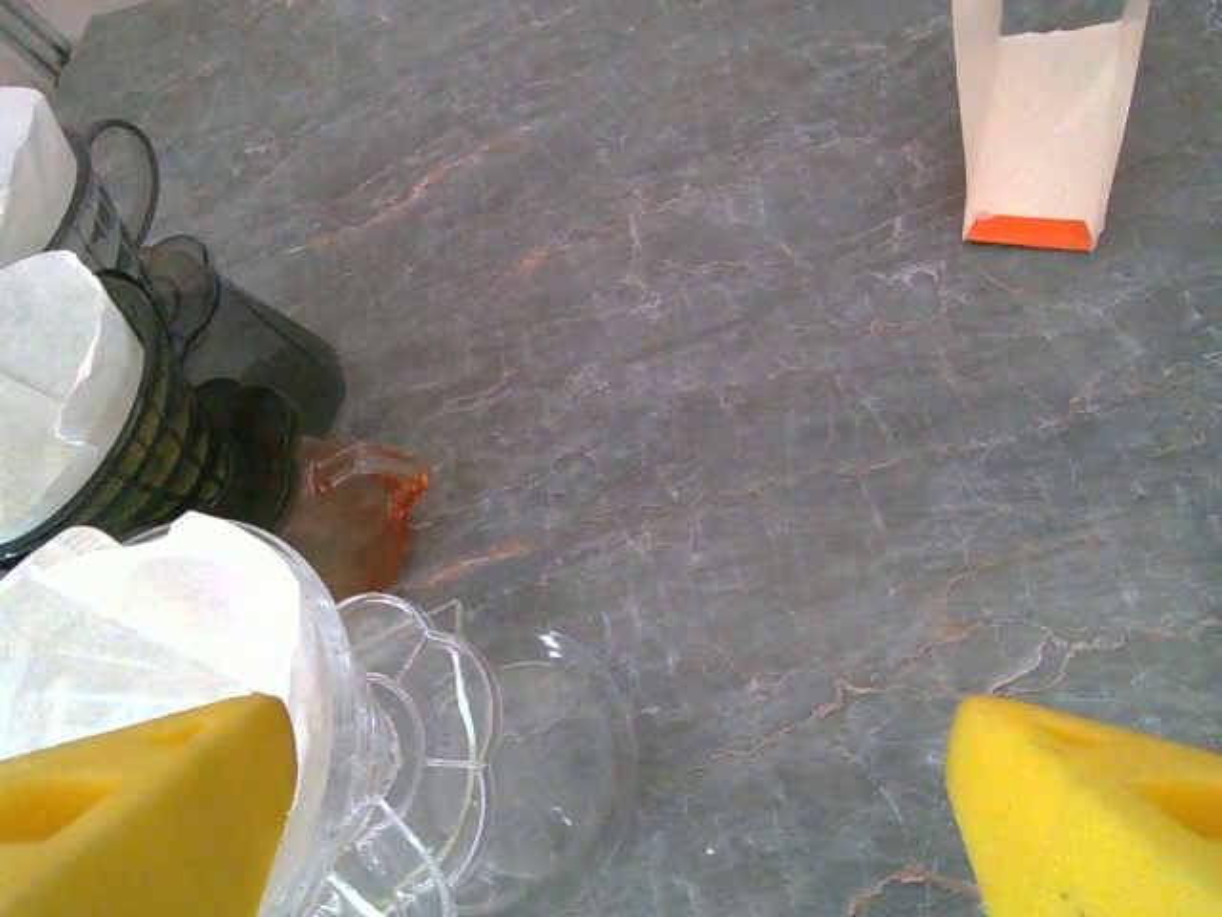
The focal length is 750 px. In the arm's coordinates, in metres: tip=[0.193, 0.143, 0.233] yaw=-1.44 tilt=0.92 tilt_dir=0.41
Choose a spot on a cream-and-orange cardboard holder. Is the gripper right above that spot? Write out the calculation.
Cream-and-orange cardboard holder: at (1045, 96)
Where the gripper would land: (819, 764)
Gap right in the picture ≈ 0.140 m
Gap up in the picture ≈ 0.297 m
Picture right, in the arm's axes = (cos(yaw), sin(yaw)) = (cos(-1.44), sin(-1.44)) = (0.130, -0.991)
Picture up, in the arm's axes = (-sin(yaw), cos(yaw)) = (0.991, 0.130)
Move = gap right × picture right + gap up × picture up = 0.140 × (0.130, -0.991) + 0.297 × (0.991, 0.130) = (0.313, -0.100) m
Target = tip + move = (0.193, 0.143) + (0.313, -0.100) = (0.506, 0.043) m
Length of the move = √(0.313² + (-0.100)²) = 0.329 m
Lined up (within 0.02 m)? 0.329 ≥ 0.02, so no
